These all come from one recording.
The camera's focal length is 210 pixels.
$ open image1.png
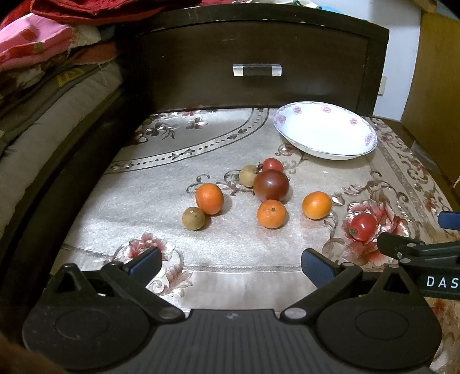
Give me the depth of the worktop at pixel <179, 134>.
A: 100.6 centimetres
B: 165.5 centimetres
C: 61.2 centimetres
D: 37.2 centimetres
D

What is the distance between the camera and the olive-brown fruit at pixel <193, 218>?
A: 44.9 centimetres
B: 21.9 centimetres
B

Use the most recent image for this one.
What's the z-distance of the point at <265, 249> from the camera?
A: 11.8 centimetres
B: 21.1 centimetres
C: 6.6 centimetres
B

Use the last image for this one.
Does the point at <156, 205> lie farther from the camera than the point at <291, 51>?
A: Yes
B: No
B

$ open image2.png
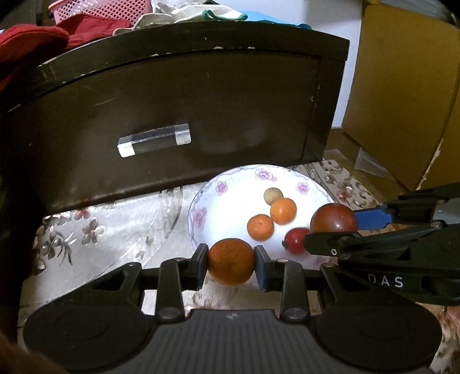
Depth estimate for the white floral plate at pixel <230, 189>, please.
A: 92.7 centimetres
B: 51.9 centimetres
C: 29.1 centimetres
C

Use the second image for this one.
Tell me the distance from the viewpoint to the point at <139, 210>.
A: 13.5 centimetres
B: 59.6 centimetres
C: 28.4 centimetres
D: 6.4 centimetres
C

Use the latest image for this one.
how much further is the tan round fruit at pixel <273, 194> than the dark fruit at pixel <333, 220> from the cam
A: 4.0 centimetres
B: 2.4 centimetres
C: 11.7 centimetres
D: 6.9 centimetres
C

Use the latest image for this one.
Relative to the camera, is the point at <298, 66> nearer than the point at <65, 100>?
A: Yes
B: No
B

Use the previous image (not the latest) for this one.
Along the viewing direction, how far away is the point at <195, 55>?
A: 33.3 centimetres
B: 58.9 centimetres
A

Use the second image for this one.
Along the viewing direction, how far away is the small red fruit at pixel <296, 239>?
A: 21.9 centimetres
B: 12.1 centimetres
A

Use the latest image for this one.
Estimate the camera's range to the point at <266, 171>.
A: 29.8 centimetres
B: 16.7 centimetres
A

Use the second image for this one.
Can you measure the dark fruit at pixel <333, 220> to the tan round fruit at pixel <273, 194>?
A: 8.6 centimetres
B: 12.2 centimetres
B

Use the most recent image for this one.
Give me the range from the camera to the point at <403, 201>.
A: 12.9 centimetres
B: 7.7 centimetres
A

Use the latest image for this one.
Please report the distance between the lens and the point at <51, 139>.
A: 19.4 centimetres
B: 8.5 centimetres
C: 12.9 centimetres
A

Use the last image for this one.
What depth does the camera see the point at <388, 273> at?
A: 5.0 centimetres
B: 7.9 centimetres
B

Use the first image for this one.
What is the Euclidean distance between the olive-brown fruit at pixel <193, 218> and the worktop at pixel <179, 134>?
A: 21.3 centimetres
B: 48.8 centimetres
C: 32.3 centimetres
A

